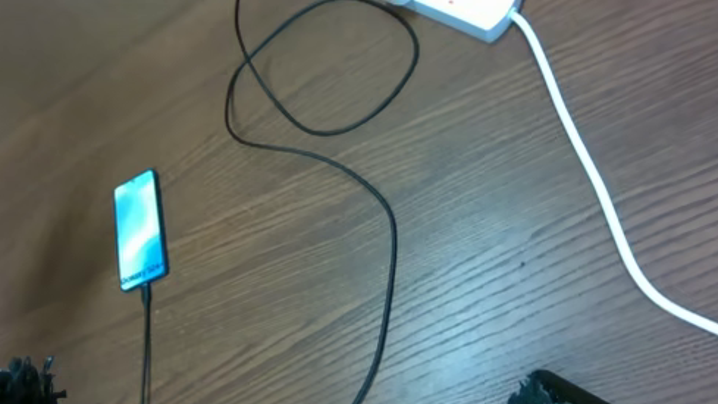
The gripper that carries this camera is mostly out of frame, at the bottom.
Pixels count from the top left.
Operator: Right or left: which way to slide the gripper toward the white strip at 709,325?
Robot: Hmm, right.
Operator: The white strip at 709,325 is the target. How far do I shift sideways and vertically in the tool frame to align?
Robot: It's 30.3 cm to the right and 14.3 cm down in the gripper's frame.
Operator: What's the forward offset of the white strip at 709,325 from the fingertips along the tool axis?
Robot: 21.1 cm in the pointing direction.
